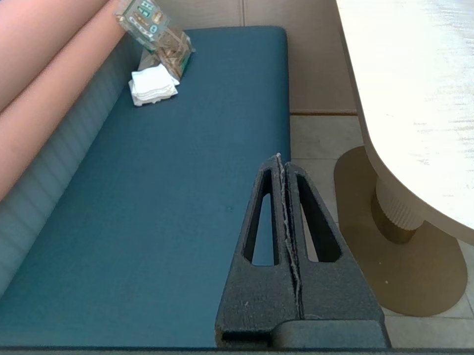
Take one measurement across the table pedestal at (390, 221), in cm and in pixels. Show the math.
Actual size ≈ 76.4 cm
Edge pixels: (351, 150), (440, 312)
Size in pixels = √((440 − 351)² + (312 − 150)²) = 185 px
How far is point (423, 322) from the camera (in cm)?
101.4
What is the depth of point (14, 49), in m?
0.621
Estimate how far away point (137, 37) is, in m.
1.015
